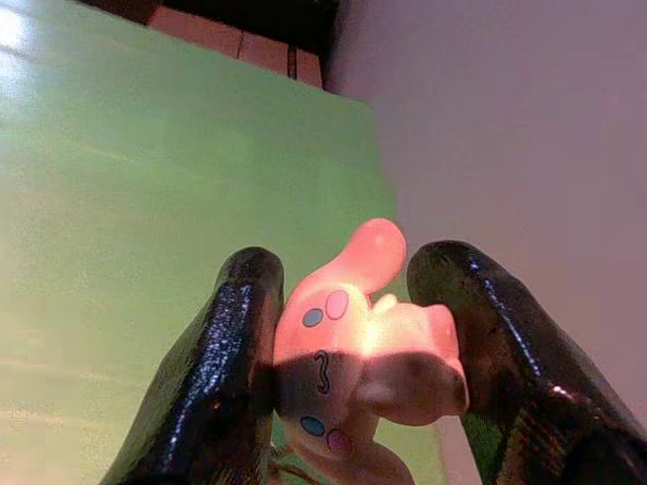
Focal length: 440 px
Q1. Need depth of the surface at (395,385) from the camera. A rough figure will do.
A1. Approx. 72 millimeters.

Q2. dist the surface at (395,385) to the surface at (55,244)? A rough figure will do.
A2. Approx. 276 millimeters.

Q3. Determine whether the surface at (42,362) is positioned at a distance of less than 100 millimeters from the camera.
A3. No.

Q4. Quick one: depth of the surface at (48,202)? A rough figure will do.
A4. Approx. 297 millimeters.

